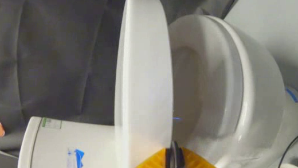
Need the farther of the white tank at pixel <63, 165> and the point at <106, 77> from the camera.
point at <106, 77>

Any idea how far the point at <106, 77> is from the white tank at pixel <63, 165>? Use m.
0.682

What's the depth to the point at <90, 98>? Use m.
1.090

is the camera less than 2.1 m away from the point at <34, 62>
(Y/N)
Y.

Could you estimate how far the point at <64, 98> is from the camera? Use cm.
102.6

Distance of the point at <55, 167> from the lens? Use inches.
16.1

